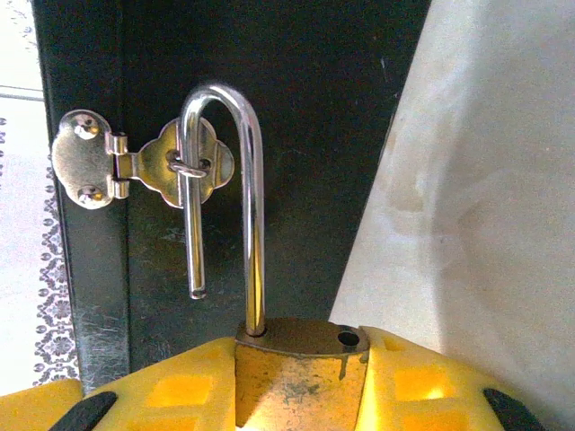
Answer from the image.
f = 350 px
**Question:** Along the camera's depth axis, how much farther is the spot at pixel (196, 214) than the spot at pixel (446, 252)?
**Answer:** 2.3 cm

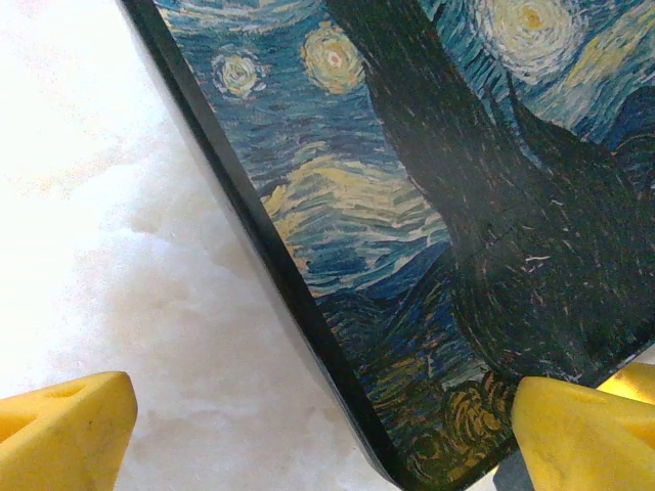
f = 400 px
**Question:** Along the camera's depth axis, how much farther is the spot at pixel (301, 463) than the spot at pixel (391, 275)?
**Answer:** 6.1 cm

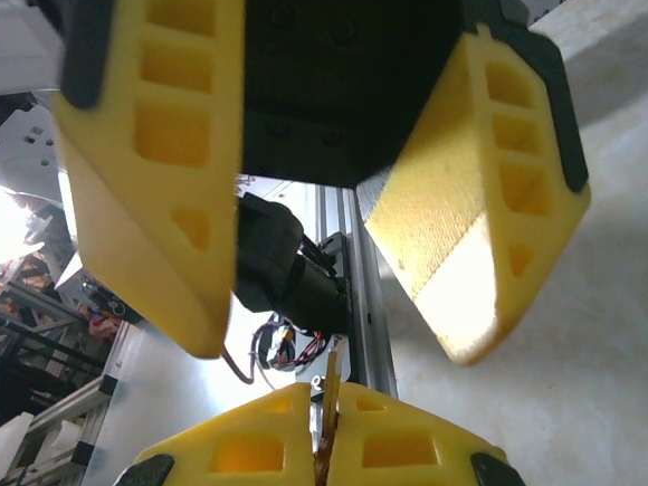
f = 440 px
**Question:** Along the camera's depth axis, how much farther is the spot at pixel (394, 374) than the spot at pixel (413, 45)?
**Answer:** 25.5 cm

